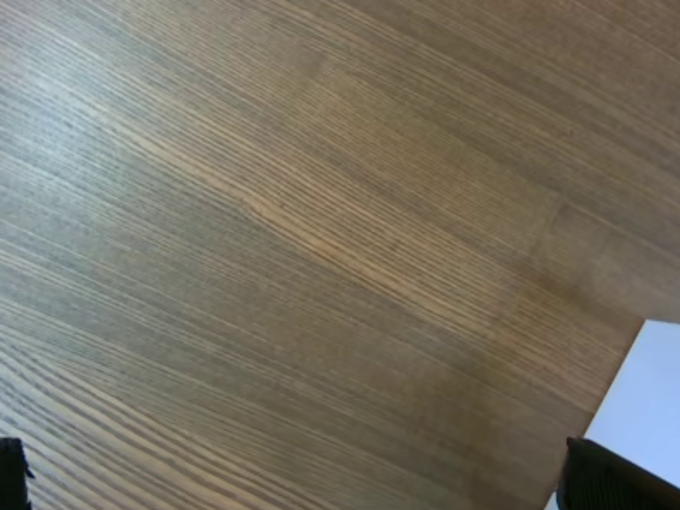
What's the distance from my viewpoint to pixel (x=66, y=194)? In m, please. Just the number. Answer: 0.287
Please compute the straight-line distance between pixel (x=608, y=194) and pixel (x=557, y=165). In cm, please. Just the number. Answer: 3.8
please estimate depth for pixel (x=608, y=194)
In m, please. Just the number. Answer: 0.350
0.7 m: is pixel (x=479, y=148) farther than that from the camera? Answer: No
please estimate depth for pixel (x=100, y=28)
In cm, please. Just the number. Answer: 29.2
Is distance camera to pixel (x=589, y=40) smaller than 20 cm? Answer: No
